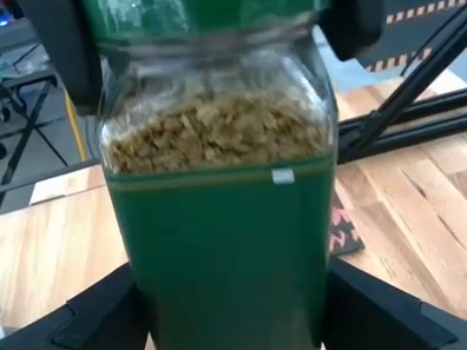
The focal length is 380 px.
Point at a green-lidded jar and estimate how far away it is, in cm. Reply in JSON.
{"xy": [217, 130], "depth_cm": 6.6}
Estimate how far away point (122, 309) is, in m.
0.08
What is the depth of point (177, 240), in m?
0.08
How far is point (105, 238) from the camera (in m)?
0.35
